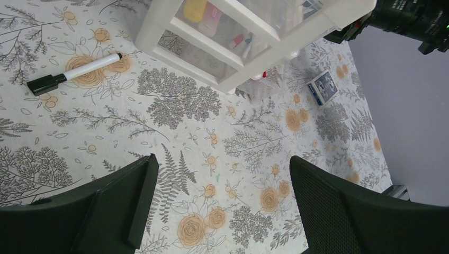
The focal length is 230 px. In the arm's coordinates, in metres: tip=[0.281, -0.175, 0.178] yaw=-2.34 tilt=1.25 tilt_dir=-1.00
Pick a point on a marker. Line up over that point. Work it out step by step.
Marker: pixel (42, 84)
Going straight down, the gripper lands at: (148, 177)
Offset right in the image ≈ -0.122 m
Offset up in the image ≈ 0.087 m
Image right, in the arm's axes = (cos(yaw), sin(yaw)) = (cos(-2.34), sin(-2.34)) = (-0.696, -0.718)
Image up, in the arm's axes = (-sin(yaw), cos(yaw)) = (0.718, -0.696)
Move = offset right × image right + offset up × image up = -0.122 × (-0.696, -0.718) + 0.087 × (0.718, -0.696) = (0.147, 0.027) m
Target = tip + move = (0.281, -0.175) + (0.147, 0.027) = (0.428, -0.148) m
Distance to move = √(0.147² + 0.027²) = 0.149 m
Lined up already (within 0.02 m)? 0.149 ≥ 0.02, so no
